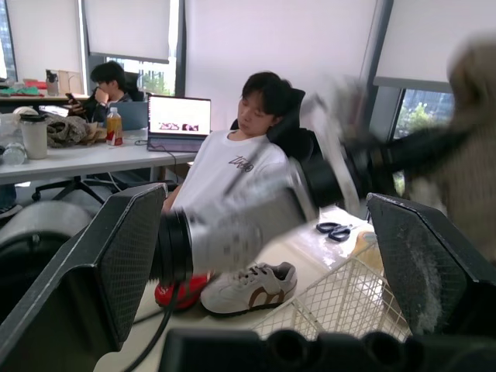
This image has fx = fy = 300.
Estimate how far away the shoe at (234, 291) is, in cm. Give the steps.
Physical size ≈ 16.1 cm
Edge pixels: (201, 299), (296, 279)
Apparent size = sqrt((296 - 201)^2 + (299 - 279)^2) = 97 px
Distance = focal length * physical size / apparent size = 300 * 16.1 / 97 = 49.8 cm
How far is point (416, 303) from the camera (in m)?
0.073
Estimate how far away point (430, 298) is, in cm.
6.9
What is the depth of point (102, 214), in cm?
7.3
